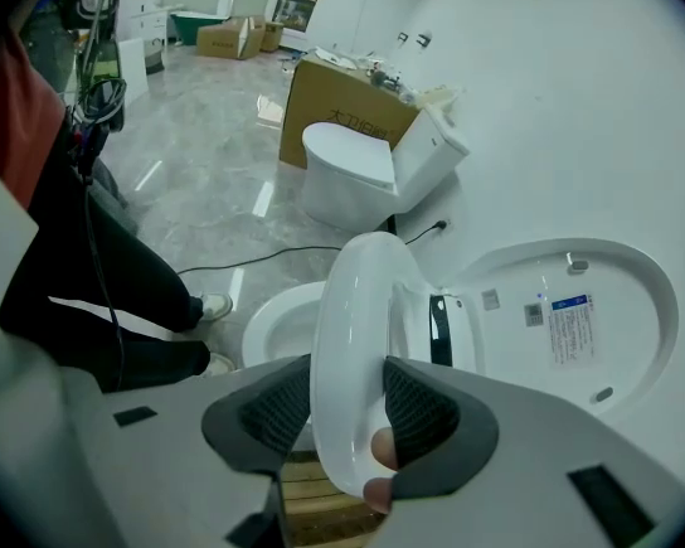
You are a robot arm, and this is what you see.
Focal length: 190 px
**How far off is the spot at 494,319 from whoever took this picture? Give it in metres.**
0.377 meters

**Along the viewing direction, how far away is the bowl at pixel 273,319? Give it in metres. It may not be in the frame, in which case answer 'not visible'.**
0.420 meters

